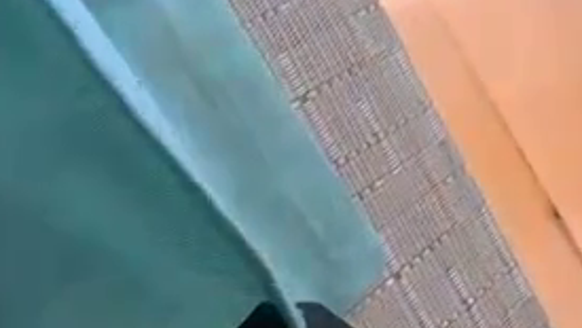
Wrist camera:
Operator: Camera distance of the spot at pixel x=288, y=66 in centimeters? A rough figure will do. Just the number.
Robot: 19
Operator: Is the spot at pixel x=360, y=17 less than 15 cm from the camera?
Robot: No.
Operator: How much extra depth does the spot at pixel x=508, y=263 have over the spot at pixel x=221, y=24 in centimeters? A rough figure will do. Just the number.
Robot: 3
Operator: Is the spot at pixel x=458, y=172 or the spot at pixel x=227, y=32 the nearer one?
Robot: spot at pixel x=227, y=32
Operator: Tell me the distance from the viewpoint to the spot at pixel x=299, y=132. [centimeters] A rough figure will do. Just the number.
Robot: 19
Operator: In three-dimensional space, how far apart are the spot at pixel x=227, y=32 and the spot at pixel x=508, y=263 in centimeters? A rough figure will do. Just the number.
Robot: 11
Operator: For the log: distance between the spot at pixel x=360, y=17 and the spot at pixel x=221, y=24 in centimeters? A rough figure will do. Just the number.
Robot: 5
